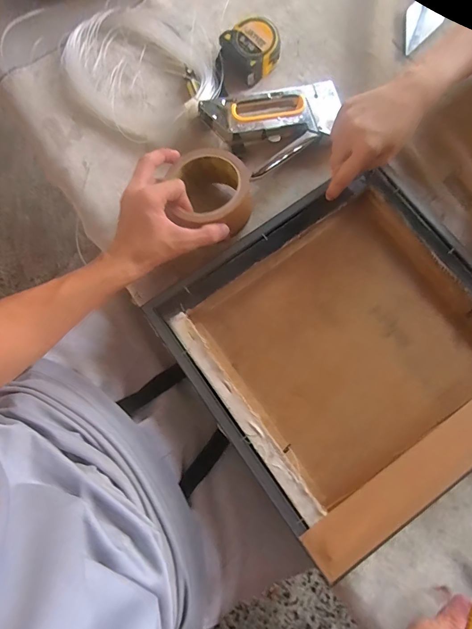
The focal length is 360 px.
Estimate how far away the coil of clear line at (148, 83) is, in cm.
46.9
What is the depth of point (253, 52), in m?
0.450
